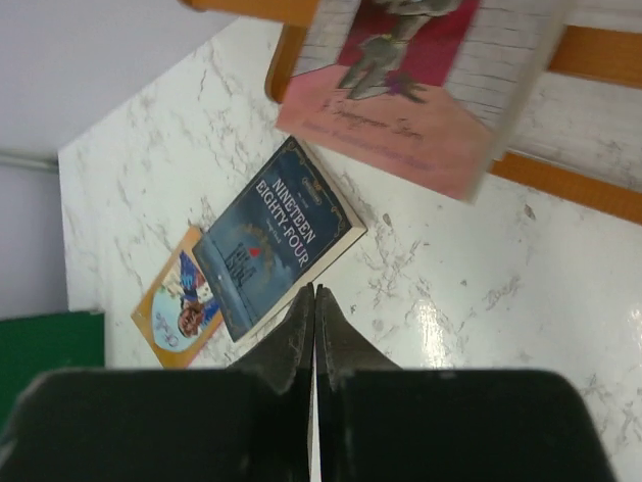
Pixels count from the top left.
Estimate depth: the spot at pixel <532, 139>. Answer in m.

Depth: 0.33 metres.

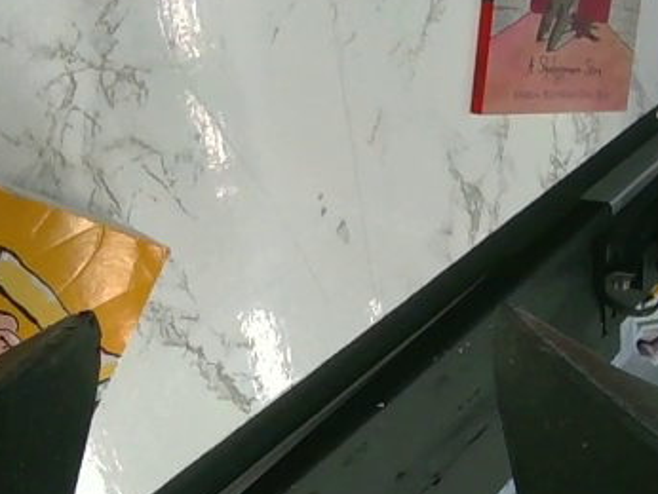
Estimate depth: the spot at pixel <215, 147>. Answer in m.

Depth: 0.23 metres.

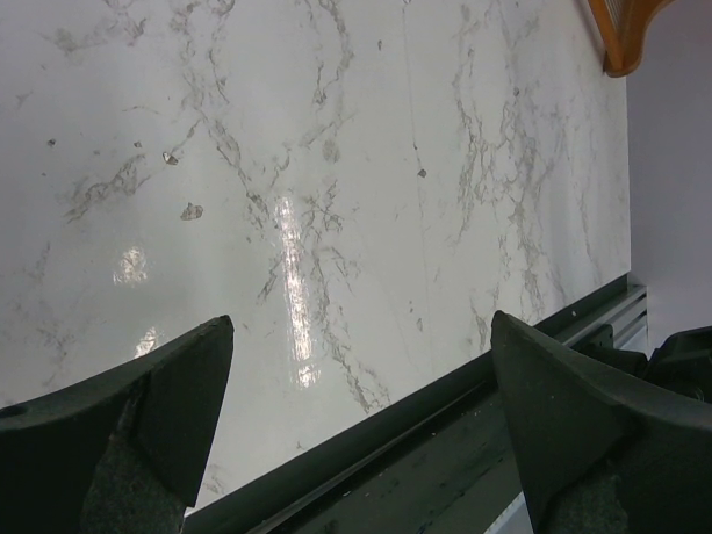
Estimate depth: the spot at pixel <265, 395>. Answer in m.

Depth: 0.24 metres.

